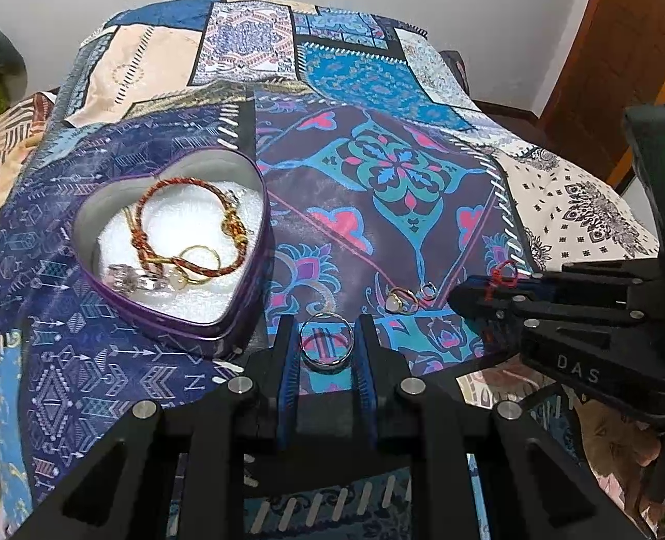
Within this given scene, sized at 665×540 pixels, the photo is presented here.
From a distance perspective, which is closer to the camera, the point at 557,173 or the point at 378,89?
the point at 557,173

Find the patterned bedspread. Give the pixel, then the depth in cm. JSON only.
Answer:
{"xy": [379, 161], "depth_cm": 20.1}

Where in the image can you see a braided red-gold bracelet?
[188, 228]

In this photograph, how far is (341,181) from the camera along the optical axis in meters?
0.19

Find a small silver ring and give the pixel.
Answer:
(427, 291)

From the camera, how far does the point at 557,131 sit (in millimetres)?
1510

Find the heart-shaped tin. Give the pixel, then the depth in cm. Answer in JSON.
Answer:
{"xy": [245, 269], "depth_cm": 12.2}

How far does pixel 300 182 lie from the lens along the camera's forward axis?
0.18m

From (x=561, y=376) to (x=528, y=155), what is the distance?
31.4cm

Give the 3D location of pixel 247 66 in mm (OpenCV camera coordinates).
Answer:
(-133, -315, 409)

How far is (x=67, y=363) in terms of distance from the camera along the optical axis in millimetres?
107

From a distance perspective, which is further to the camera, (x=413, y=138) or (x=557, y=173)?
(x=557, y=173)

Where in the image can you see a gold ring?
[402, 300]

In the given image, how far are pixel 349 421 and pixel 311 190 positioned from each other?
12.7 centimetres

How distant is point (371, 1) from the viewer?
3.284 ft

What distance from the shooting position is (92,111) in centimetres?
27.6

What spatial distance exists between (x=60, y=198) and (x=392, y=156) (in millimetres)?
230

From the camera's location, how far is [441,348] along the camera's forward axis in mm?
157

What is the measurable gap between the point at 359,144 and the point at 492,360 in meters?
0.16

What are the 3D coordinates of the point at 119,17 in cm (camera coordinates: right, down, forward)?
(-41.1, -47.2, 35.5)

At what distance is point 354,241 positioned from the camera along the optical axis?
0.578 ft

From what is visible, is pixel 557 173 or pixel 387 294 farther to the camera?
pixel 557 173
